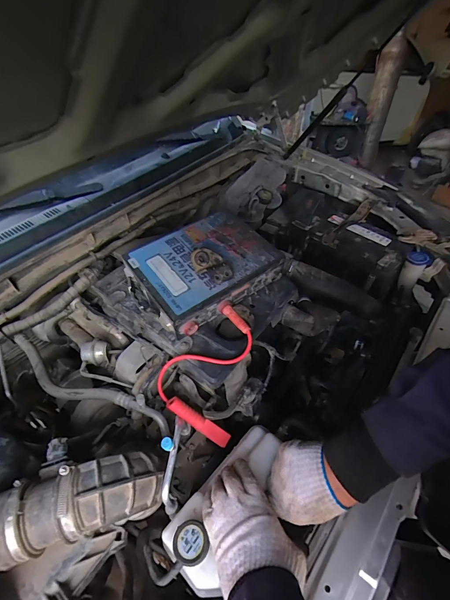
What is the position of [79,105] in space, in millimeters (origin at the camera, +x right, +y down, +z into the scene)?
(-213, -285, 442)

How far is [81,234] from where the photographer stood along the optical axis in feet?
2.18

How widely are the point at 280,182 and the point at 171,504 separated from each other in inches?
34.53

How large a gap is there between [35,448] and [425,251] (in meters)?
0.96

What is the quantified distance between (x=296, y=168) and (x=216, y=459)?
0.95m

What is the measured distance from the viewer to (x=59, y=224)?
2.157 ft

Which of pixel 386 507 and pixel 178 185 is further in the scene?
pixel 178 185

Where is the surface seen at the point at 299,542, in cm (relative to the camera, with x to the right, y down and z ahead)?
(11.0, 35.9, 44.1)

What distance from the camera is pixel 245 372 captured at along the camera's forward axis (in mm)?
594

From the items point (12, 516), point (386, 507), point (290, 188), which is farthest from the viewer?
point (290, 188)

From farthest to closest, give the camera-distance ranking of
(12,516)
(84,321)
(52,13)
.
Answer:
1. (84,321)
2. (12,516)
3. (52,13)

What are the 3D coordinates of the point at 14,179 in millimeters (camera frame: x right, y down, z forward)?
(-340, -195, 489)

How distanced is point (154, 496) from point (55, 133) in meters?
0.59

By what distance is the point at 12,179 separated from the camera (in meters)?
0.49

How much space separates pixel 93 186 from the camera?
76.0 centimetres

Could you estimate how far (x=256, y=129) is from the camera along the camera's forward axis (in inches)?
43.08

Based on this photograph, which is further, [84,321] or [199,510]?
[84,321]

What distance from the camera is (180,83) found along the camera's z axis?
0.58m

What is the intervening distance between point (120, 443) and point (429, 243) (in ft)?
2.87

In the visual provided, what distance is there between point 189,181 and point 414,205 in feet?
2.24

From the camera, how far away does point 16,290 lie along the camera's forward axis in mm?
613

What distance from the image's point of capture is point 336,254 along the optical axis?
33.65 inches

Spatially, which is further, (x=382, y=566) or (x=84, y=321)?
(x=84, y=321)
